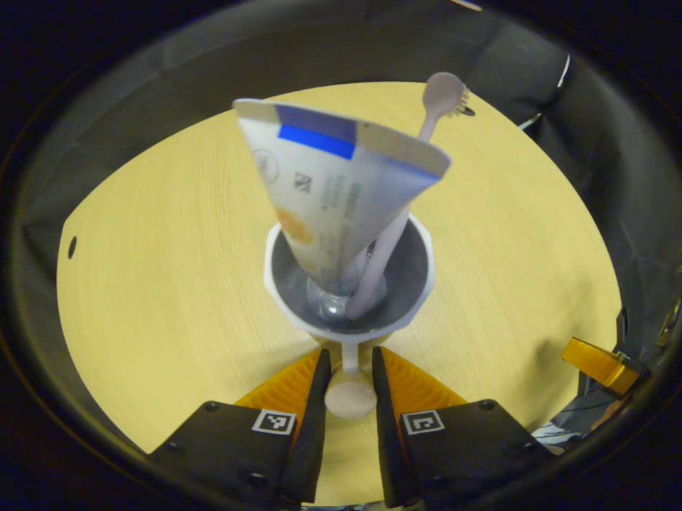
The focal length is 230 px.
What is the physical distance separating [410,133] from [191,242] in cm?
40.4

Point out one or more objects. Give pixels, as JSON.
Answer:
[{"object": "toothpaste tube", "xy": [332, 191]}, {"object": "pale toothbrush", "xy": [442, 92]}, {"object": "white cup", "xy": [428, 264]}]

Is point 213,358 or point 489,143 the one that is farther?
point 489,143

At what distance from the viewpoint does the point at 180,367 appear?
0.215 meters

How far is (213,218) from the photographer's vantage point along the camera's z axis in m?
0.286

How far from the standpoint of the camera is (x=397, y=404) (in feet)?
0.253

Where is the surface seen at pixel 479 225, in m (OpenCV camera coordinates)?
(0.191, -0.048, 0.268)

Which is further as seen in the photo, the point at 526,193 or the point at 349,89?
the point at 349,89

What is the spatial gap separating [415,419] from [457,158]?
0.394 meters

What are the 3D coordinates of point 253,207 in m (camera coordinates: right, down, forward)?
(-0.120, -0.075, 0.287)

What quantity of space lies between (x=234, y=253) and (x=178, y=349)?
0.180 meters

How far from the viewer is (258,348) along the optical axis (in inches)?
8.93

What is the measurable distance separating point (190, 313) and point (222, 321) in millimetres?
56

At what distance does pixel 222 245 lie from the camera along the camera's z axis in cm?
27.1

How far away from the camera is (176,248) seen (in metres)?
0.276

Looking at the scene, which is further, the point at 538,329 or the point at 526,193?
the point at 526,193

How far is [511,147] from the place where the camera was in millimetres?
323

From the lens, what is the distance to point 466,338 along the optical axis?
0.726 feet
